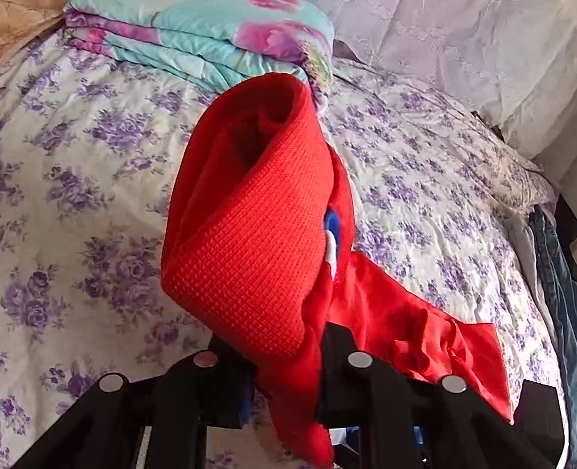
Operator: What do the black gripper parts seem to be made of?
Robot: They seem to be made of plastic.
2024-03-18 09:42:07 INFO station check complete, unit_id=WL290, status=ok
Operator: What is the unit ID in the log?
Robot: WL290
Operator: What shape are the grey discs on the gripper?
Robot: Round
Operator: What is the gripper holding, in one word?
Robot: Clothing
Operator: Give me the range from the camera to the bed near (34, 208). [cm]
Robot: 18.0 centimetres.
